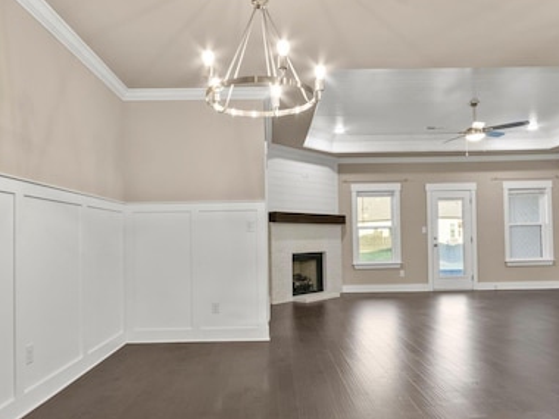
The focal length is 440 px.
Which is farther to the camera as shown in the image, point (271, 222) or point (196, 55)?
point (271, 222)

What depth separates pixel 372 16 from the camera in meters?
3.36

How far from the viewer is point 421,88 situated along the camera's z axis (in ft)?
18.5

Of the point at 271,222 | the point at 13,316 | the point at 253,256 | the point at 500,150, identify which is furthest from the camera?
the point at 500,150

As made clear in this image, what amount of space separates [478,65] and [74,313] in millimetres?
4261

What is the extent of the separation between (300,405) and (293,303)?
475 cm

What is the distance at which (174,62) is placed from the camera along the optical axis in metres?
4.02

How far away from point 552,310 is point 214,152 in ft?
17.5

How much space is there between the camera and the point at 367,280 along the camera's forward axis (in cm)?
894

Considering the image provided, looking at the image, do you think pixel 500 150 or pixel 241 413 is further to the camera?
pixel 500 150

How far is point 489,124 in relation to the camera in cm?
758

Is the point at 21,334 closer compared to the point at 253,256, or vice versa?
the point at 21,334

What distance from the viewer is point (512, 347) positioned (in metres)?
4.23

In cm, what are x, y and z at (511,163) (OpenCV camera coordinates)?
(477, -92, 919)

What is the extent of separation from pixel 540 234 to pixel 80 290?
9.06 meters

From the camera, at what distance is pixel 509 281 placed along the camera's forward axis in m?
9.03

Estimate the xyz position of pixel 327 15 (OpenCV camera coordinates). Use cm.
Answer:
(35, -143, 332)

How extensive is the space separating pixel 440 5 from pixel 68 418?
146 inches

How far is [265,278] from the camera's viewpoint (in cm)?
463

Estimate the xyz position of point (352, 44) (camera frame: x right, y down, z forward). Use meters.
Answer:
(0.61, -1.39, 3.80)

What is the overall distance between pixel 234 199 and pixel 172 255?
0.88m

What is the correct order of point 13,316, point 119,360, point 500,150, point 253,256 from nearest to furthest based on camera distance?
point 13,316, point 119,360, point 253,256, point 500,150

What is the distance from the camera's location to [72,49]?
3.52 metres
